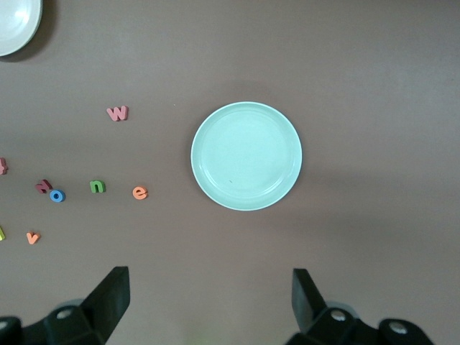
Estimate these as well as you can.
[request] Is the width of the plate located at [246, 154] above 10 cm? (yes/no)
[reply] yes
[request] Estimate depth: the plate located at [246, 154]. Tell me briefly.
[reply] The range from the camera to the plate located at [246, 154] is 51.6 cm.
